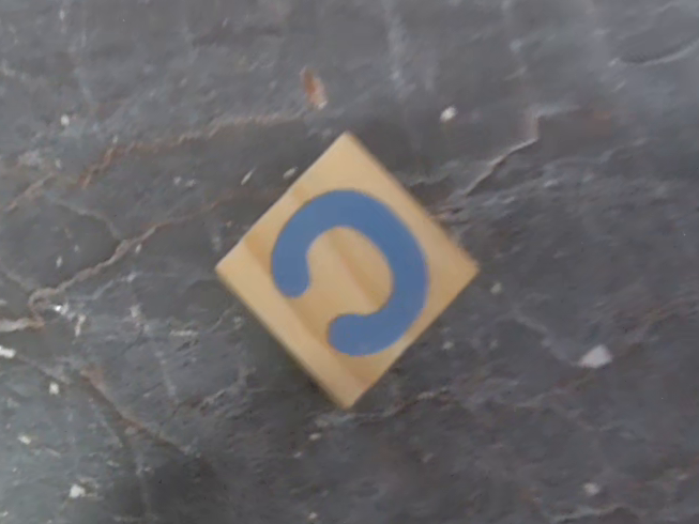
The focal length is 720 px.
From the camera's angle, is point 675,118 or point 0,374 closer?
point 0,374

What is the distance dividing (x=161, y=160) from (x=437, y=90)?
2.05 inches

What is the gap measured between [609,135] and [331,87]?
0.051 meters

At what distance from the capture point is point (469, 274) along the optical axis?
0.393ft

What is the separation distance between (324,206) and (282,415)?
0.035 metres

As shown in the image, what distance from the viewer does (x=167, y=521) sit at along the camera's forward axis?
0.121m

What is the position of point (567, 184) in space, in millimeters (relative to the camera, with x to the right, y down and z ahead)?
(37, -12, 140)

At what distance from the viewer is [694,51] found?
5.77 inches

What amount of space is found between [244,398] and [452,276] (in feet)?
0.133

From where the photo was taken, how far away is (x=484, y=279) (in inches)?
5.32

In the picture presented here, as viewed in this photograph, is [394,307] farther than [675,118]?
No

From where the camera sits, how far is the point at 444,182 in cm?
13.7

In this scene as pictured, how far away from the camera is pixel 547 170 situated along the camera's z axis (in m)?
0.140

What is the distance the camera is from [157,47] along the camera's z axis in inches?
5.25

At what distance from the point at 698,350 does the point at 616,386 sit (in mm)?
15

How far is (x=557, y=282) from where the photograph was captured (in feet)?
0.449

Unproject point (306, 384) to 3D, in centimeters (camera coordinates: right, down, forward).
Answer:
(-0.9, 2.1, 12.8)

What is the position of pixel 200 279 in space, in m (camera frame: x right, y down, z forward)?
(-0.028, 0.003, 0.128)

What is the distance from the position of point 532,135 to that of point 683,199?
28mm

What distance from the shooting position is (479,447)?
0.428ft
